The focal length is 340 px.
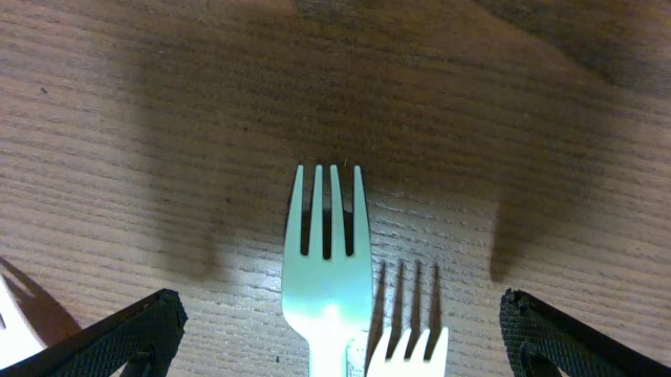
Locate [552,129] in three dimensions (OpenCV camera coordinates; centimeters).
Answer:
(5.6, -1.6, 8.9)

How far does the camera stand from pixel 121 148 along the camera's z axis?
94 millimetres

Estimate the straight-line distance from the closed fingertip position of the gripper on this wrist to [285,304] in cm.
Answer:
1.4

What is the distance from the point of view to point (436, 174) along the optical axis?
0.094 meters

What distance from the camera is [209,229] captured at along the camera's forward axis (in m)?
0.101

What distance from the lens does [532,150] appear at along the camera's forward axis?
0.298ft

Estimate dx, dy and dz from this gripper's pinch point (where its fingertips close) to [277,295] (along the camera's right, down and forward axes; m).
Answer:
(-0.019, 0.000, 0.013)

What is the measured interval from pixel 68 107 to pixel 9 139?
0.021 m

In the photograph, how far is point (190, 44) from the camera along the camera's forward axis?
85 millimetres

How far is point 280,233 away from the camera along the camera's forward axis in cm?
10.1

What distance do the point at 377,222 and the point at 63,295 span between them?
106 millimetres

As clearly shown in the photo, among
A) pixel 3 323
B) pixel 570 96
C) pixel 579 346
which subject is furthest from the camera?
pixel 3 323

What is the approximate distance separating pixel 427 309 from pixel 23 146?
128 mm

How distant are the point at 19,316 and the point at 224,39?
107 mm

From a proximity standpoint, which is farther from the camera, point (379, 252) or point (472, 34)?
point (379, 252)

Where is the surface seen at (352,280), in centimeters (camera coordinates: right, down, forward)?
(0.4, 2.5, 9.4)

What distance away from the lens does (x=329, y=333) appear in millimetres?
100

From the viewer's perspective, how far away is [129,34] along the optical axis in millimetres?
84

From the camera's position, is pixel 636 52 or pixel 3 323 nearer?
pixel 636 52

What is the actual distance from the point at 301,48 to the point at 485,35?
0.148ft

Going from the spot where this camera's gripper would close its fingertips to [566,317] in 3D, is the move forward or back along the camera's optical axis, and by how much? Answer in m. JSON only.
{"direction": "back", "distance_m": 0.021}

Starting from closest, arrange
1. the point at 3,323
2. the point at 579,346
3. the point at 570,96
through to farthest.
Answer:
the point at 579,346 → the point at 570,96 → the point at 3,323

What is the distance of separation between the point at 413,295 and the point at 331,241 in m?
0.034

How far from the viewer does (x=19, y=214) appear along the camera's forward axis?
0.102 meters

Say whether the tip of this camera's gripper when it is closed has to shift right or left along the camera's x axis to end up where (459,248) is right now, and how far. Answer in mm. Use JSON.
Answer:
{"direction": "right", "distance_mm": 37}

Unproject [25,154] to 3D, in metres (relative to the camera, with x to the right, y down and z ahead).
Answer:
(-0.089, -0.010, 0.095)

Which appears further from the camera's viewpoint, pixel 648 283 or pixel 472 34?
pixel 648 283
